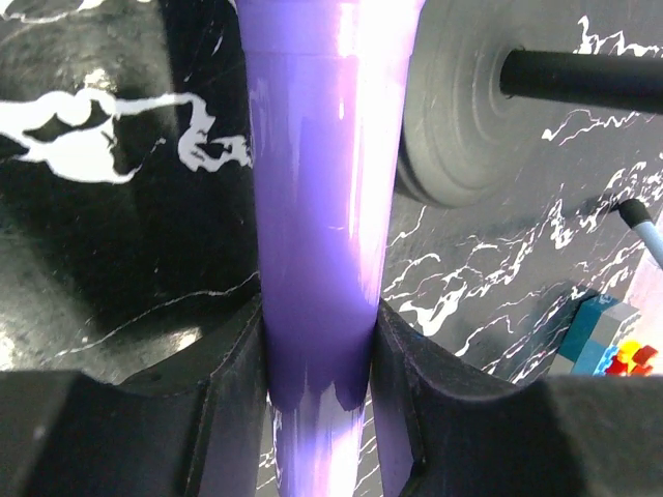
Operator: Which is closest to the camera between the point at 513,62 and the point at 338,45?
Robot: The point at 338,45.
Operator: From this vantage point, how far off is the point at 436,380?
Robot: Approx. 70 millimetres.
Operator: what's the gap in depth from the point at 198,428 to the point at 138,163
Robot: Approx. 46 millimetres.
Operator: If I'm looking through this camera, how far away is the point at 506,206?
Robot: Approx. 236 millimetres.
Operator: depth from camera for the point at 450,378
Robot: Approx. 73 millimetres.
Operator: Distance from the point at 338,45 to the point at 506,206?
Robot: Approx. 195 millimetres.
